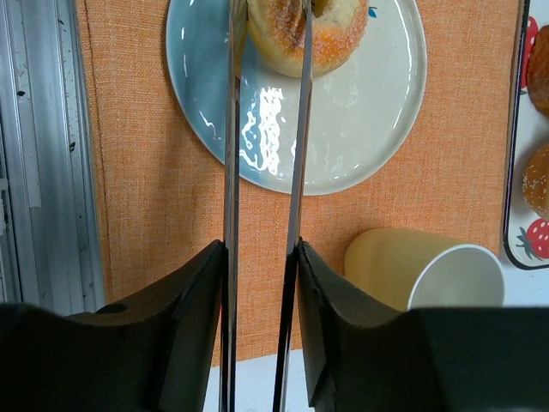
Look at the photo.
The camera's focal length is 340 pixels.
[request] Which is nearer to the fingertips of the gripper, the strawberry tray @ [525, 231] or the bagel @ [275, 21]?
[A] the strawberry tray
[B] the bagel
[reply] [B]
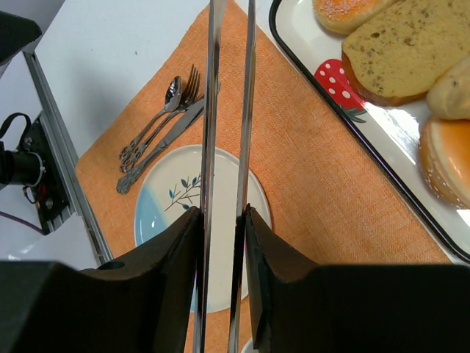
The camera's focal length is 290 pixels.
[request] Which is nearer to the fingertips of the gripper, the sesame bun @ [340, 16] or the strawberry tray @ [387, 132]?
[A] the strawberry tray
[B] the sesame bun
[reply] [A]
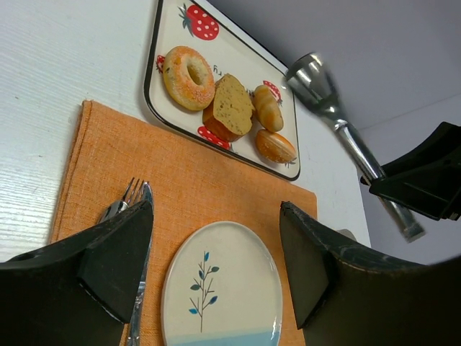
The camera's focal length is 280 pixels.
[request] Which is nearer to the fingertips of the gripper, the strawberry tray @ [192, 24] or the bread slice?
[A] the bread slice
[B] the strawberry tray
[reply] [A]
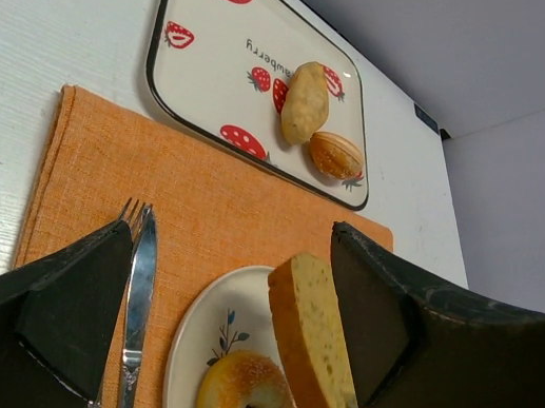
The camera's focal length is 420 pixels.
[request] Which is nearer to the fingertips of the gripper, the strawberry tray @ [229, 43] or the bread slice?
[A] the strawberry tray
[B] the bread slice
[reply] [B]
